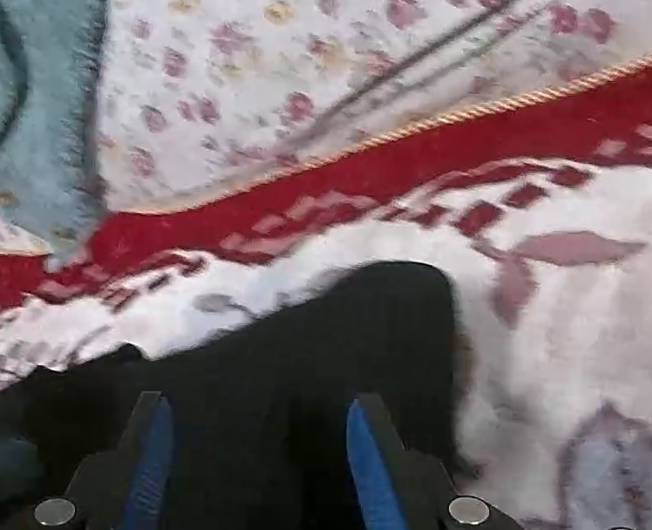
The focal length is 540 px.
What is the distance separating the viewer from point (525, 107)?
0.355 m

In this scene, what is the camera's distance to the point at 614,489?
0.465 feet

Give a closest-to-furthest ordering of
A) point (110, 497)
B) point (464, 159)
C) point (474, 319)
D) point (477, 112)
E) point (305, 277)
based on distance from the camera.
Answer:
point (110, 497) < point (474, 319) < point (305, 277) < point (464, 159) < point (477, 112)

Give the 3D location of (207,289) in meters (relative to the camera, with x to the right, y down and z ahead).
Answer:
(-0.078, 0.017, 0.350)

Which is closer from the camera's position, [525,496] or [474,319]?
[525,496]

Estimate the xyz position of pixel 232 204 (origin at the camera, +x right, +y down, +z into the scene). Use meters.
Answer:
(-0.079, -0.052, 0.453)

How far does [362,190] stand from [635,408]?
23.8cm

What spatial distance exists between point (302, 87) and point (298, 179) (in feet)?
0.244

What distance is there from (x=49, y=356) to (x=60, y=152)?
9.28 inches

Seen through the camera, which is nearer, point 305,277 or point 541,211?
point 541,211

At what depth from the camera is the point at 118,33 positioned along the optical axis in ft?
1.558

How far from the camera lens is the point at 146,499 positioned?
3.38 inches

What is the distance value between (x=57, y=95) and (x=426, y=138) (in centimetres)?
38.1

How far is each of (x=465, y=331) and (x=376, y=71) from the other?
235 mm

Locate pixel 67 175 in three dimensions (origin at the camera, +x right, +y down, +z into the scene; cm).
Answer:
(-27.0, -9.6, 51.6)

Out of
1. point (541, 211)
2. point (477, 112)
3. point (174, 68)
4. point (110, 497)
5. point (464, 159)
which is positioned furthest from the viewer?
point (174, 68)

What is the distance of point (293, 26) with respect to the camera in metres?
0.400

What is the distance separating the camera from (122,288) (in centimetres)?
41.7

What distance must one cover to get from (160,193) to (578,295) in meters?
0.423

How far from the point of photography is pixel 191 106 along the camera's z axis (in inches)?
18.19

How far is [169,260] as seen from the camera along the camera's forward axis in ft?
1.370

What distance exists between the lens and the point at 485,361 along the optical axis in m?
0.199

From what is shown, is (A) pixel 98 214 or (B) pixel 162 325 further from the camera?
(A) pixel 98 214
